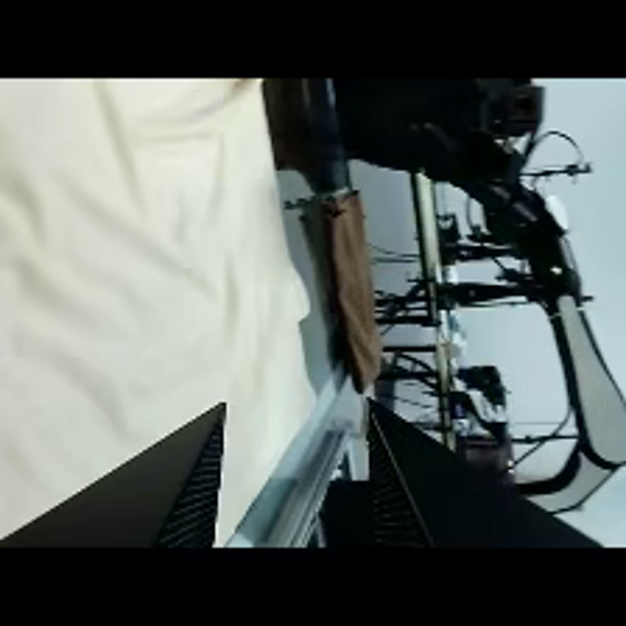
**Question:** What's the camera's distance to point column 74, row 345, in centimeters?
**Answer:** Estimated at 41.8cm.

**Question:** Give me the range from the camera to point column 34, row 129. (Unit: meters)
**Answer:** It's about 0.391m away.

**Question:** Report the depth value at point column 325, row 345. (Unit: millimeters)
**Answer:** Its depth is about 1042mm.

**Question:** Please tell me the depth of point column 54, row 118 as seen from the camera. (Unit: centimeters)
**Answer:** Roughly 40.9cm.

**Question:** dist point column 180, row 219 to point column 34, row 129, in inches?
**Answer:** About 7.4in apart.

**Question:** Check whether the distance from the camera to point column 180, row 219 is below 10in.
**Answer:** no

